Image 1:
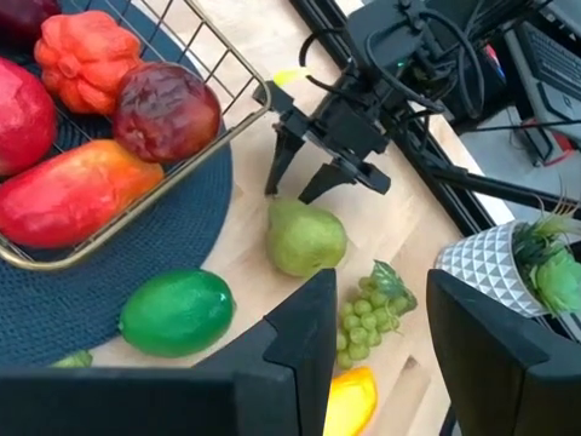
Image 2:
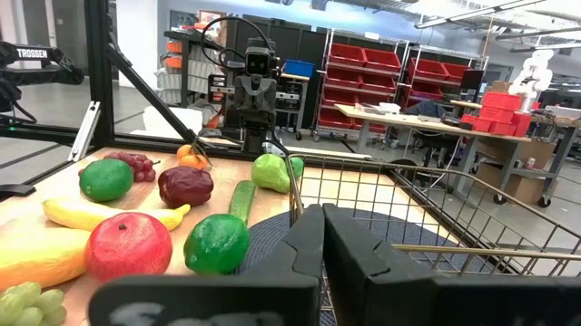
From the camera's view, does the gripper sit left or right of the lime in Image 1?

Right.

